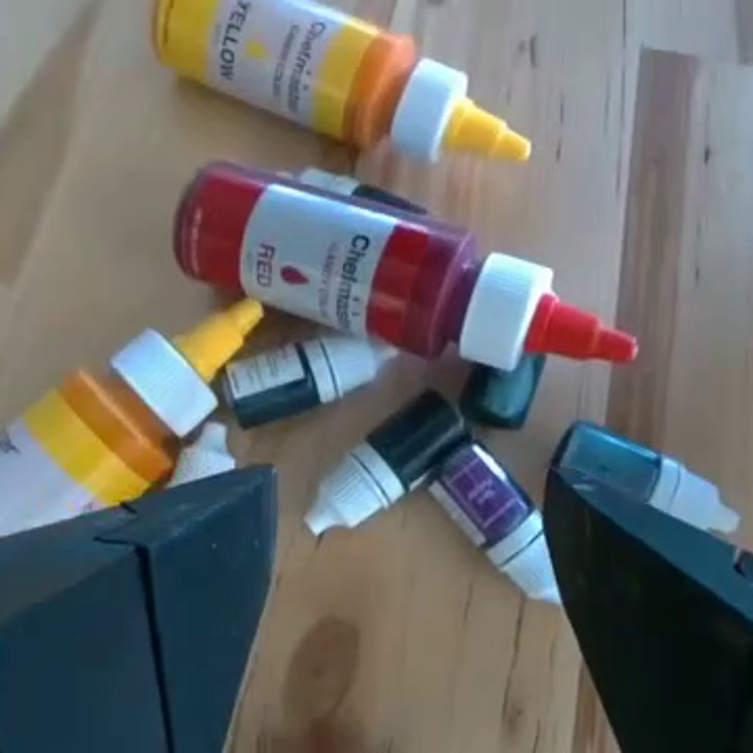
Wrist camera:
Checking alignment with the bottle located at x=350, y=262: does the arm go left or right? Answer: left
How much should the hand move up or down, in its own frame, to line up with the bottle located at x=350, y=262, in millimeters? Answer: 24 millimetres up
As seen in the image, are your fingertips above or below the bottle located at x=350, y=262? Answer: below
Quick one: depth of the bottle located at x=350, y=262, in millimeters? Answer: approx. 166 millimetres
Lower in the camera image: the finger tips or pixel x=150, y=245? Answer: the finger tips
